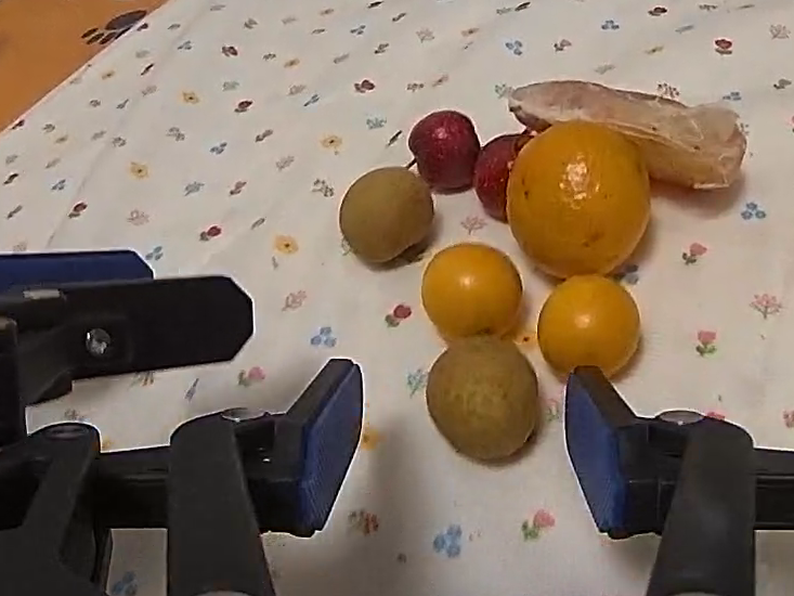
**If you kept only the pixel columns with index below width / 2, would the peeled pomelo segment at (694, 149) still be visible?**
No.

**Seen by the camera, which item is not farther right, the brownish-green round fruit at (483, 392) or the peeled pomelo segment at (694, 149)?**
The brownish-green round fruit.

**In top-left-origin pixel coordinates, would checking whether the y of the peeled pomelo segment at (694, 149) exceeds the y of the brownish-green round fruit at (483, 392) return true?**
No.

